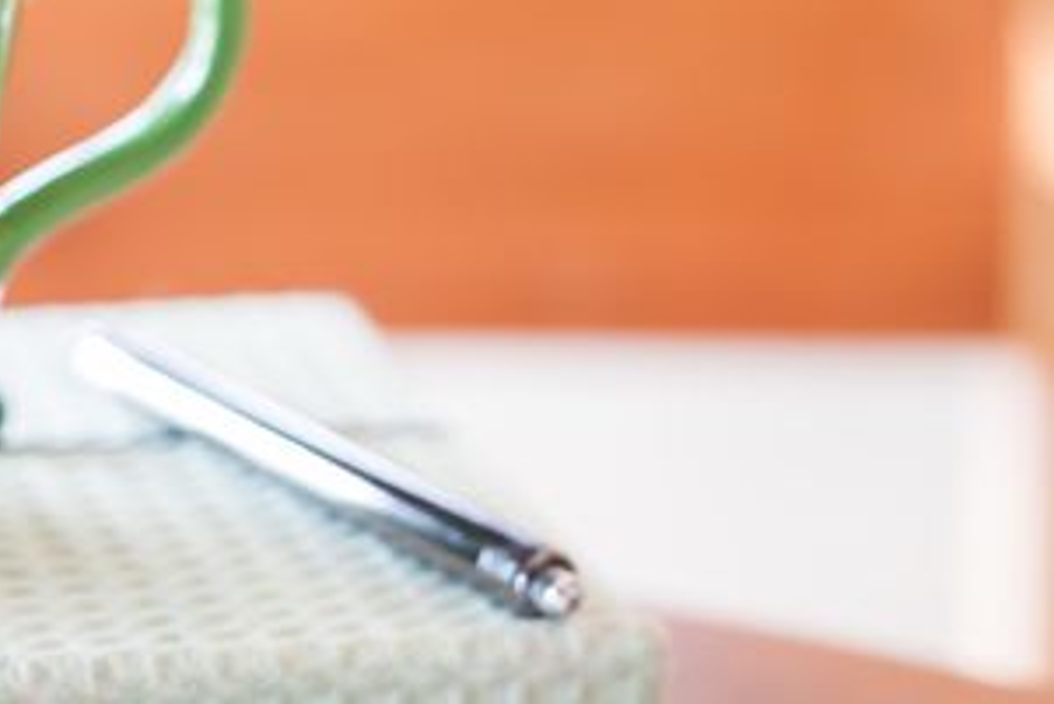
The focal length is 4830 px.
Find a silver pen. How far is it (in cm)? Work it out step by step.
Position in the image: (334, 471)
Endpoints: (78, 341), (579, 600)
Apparent span = √((579 - 78)² + (600 - 341)²) = 564 px
True span ≈ 7.1 cm
Depth = focal length × true span / apparent span = 4830 × 7.1 / 564 = 60.8 cm
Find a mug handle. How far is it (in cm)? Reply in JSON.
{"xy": [166, 99], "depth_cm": 60.5}
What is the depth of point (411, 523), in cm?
59.3
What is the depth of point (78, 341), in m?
0.665
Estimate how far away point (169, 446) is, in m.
0.635
